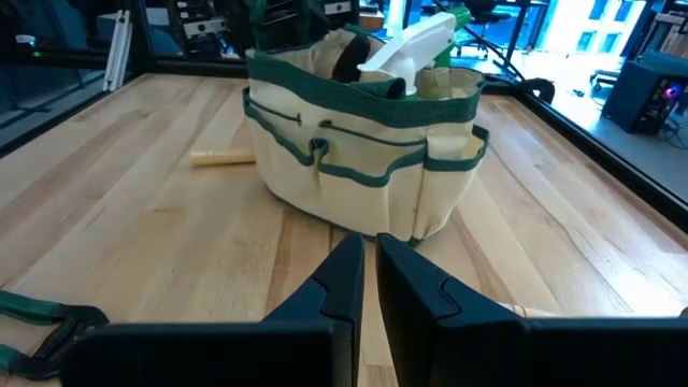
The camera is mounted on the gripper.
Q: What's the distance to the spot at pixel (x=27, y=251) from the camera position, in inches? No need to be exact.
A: The spot at pixel (x=27, y=251) lies at roughly 11 inches from the camera.
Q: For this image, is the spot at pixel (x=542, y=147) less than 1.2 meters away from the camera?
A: Yes.
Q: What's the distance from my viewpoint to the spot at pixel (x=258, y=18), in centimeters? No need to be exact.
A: From the lens, the spot at pixel (x=258, y=18) is about 28 centimeters away.
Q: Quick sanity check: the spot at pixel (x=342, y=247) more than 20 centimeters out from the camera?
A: No.
